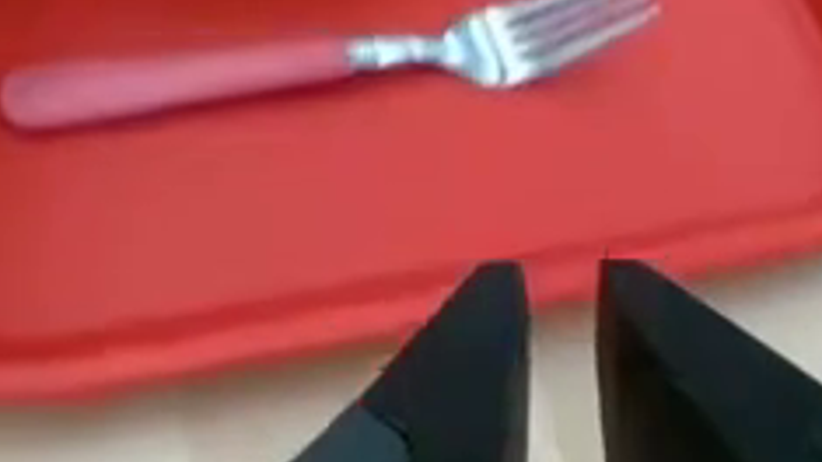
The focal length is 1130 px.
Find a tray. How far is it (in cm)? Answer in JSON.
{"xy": [78, 264], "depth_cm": 28.7}
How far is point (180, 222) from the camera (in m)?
0.300
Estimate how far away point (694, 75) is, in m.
0.375
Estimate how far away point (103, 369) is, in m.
0.256
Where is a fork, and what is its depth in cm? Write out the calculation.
Location: (515, 40)
Edge pixels: (7, 121), (655, 13)
Span in the image = √((655 - 7)² + (121 - 13)²) = 657 px
Real span ≈ 20.0 cm
Distance = focal length × real span / span in the image = 1130 × 20.0 / 657 = 34.4 cm
